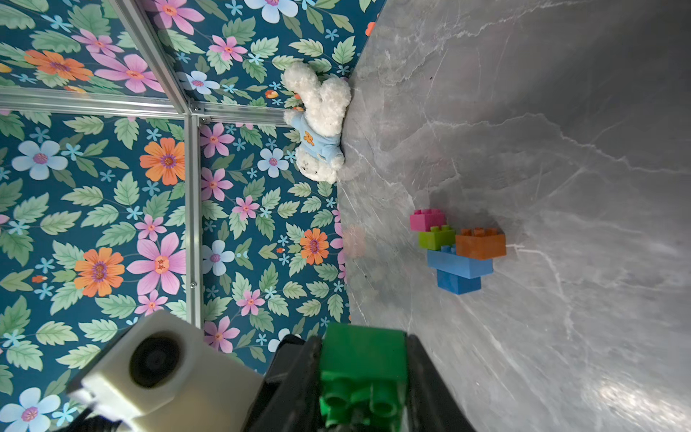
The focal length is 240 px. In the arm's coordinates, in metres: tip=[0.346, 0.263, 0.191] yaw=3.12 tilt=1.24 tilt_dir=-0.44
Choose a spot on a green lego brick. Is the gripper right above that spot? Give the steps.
Green lego brick: pixel (361, 356)
Going straight down, the gripper lands at: (616, 288)
Error right in the picture ≈ 0.012 m, after correcting for the viewing angle (in raw pixels, the point is left of the landing spot)
Error up in the picture ≈ 0.005 m, after correcting for the viewing angle (in raw pixels, the point is below the landing spot)
Picture right, in the arm's axes = (cos(yaw), sin(yaw)) = (cos(3.12), sin(3.12)) = (-1.000, 0.022)
Picture up, in the arm's axes = (-sin(yaw), cos(yaw)) = (-0.022, -1.000)
Move = error right × picture right + error up × picture up = 0.012 × (-1.000, 0.022) + 0.005 × (-0.022, -1.000) = (-0.012, -0.005) m
Target = tip + move = (0.346, 0.263) + (-0.012, -0.005) = (0.334, 0.258) m
Distance to move = √((-0.012)² + (-0.005)²) = 0.013 m
Lined up (within 0.02 m)? 0.013 < 0.02, so yes
